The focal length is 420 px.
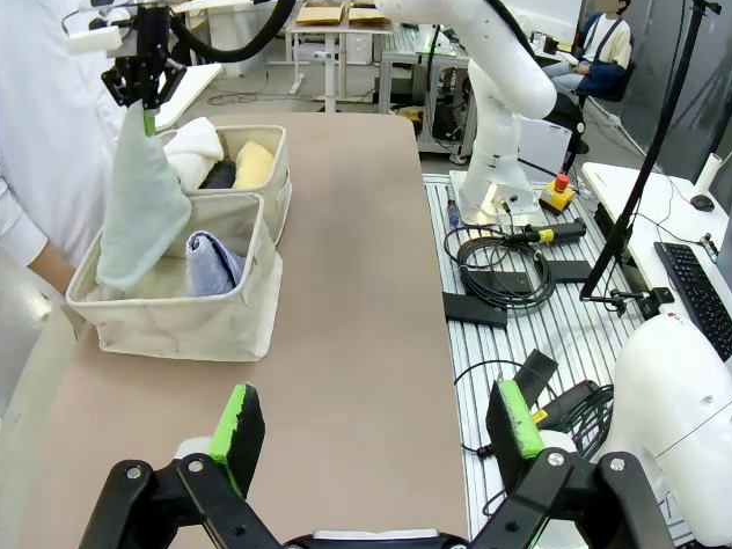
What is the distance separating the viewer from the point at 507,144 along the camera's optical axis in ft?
3.042

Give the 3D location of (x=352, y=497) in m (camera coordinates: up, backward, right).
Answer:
(-0.264, -0.449, -0.016)

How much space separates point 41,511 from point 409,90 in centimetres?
310.2

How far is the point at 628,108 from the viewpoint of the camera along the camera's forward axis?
3.230m

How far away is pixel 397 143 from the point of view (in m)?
1.011

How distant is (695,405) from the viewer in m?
0.272

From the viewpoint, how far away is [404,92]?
9.450 ft

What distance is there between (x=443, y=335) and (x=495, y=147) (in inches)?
21.23

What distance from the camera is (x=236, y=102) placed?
3.417 metres

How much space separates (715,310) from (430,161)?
6.875 feet

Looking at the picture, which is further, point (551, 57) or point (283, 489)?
point (551, 57)

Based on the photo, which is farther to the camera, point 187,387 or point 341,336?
point 341,336

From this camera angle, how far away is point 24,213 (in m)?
0.574

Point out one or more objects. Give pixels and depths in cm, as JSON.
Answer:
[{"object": "bins", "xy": [182, 315], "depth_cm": 49.6}]

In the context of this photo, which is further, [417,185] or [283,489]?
[417,185]

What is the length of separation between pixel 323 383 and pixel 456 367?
11.63 inches

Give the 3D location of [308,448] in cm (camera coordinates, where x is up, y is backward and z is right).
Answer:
(-21.7, -48.9, -7.1)

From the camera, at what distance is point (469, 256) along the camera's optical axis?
3.114 ft
